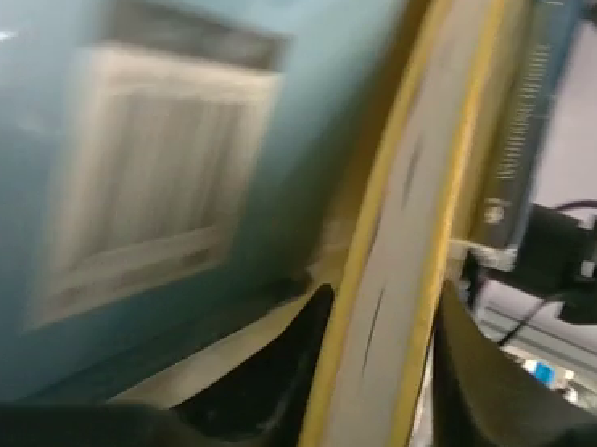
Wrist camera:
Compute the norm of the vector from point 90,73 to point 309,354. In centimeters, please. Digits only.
5.4
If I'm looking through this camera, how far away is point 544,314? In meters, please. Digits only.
0.780
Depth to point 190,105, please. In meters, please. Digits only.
0.098
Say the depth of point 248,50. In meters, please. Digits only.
0.105
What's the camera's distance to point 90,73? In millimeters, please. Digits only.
78
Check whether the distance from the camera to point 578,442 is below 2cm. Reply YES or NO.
NO.
